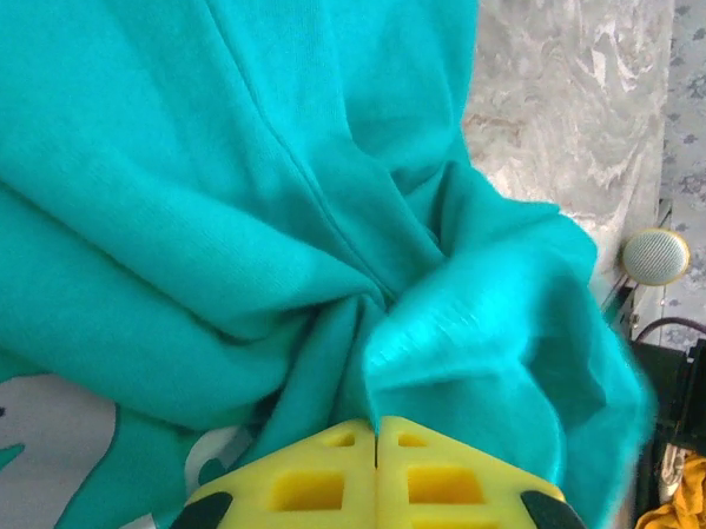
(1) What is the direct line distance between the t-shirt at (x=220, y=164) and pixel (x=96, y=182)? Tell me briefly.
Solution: Straight line: 3.2 cm.
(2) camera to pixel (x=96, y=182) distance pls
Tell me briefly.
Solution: About 6.6 cm from the camera.
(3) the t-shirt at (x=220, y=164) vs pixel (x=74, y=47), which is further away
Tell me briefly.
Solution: The t-shirt at (x=220, y=164), I'd say.
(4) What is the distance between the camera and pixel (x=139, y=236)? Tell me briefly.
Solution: Depth: 7.1 cm.
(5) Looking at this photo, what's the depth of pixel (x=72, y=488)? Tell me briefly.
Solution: Close to 8.0 cm.
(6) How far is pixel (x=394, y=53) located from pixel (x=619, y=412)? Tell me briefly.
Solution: Just about 11.9 cm.
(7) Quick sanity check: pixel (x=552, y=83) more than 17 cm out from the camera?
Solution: yes
